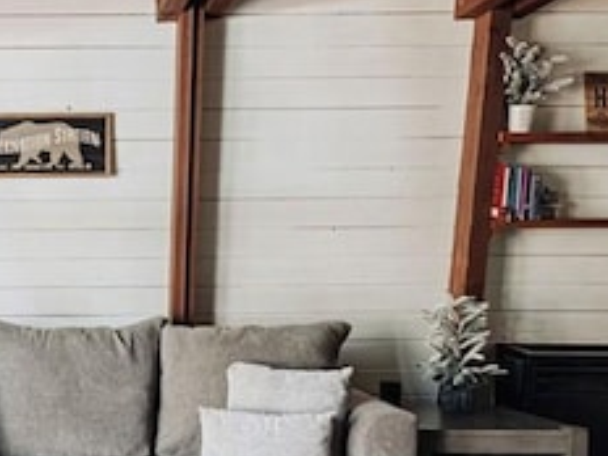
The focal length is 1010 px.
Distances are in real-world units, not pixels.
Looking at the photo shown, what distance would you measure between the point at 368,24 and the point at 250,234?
94 centimetres

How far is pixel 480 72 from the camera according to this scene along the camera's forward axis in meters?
4.18

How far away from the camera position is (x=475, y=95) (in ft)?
13.8

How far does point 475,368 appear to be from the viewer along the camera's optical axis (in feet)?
13.4

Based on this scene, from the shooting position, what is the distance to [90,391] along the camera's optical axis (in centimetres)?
360

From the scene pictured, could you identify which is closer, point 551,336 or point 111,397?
point 111,397

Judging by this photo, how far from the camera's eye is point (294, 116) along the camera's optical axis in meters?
4.14

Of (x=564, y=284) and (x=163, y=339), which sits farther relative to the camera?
(x=564, y=284)

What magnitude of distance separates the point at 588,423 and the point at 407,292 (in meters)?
0.87

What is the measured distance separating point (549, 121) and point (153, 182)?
5.35ft

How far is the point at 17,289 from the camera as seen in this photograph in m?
3.99

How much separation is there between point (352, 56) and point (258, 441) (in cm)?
168

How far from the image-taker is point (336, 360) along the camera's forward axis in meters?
3.87

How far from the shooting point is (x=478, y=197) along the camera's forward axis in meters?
4.16

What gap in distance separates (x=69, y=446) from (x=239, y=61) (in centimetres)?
164

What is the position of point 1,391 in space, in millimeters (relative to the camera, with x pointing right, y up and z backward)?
(-1091, -593, -3530)

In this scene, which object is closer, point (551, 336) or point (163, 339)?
point (163, 339)

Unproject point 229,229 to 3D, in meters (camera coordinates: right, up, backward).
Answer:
(-0.31, -0.01, -4.13)

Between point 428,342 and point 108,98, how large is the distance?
1597 millimetres

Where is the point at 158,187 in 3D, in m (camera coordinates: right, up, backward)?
(-0.59, 0.16, -4.07)

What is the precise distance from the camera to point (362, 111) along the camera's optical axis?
4189mm
